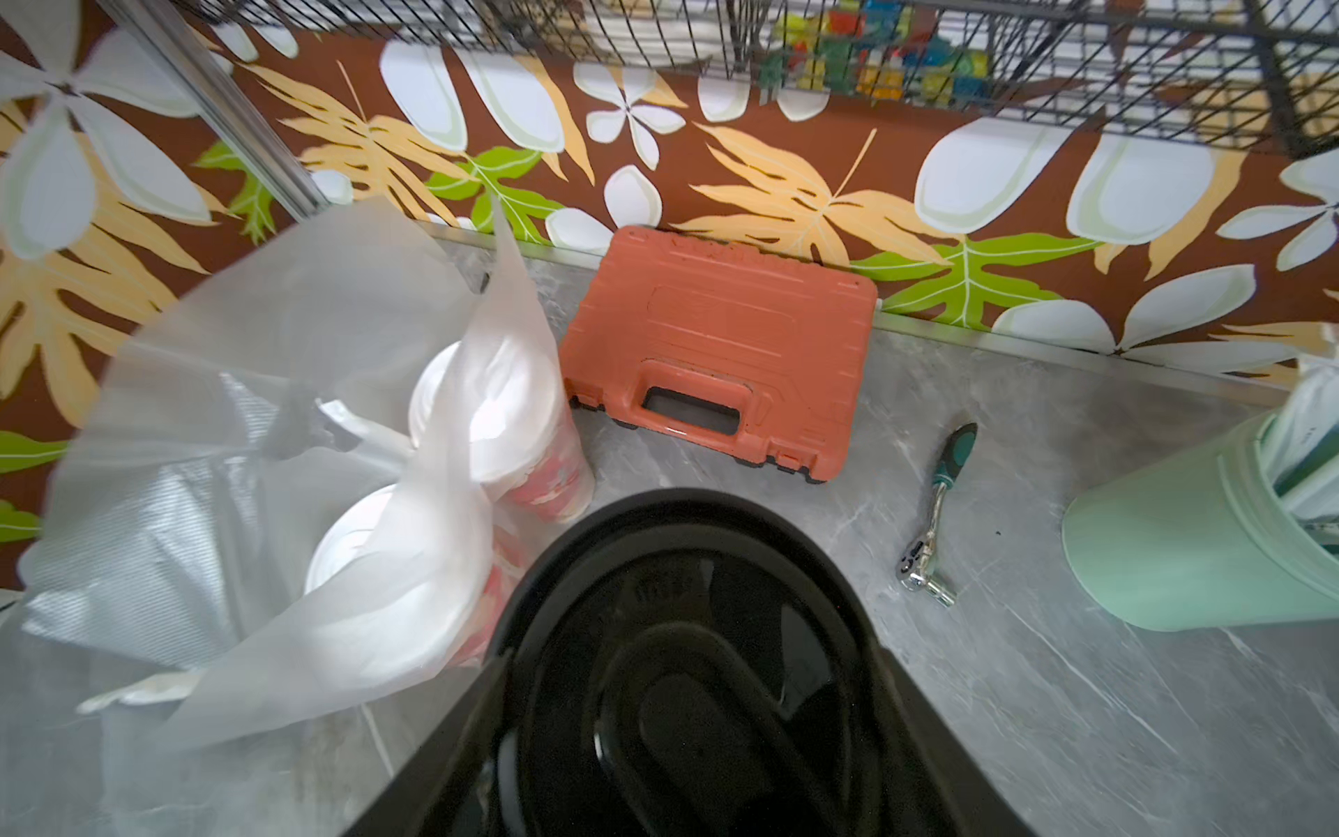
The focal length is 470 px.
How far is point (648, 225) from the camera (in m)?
0.514
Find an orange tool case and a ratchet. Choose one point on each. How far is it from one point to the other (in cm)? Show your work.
Orange tool case: at (716, 347), depth ≈ 41.6 cm
Ratchet: at (935, 515), depth ≈ 38.3 cm
Gap in the image plane ≈ 21.9 cm
Depth gap = 41.6 - 38.3 = 3.3 cm
Straight-line distance = sqrt(gap in the image plane^2 + depth gap^2) = sqrt(21.9^2 + 3.3^2) = 22.1 cm
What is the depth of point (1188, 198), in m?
0.334
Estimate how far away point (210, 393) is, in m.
0.173
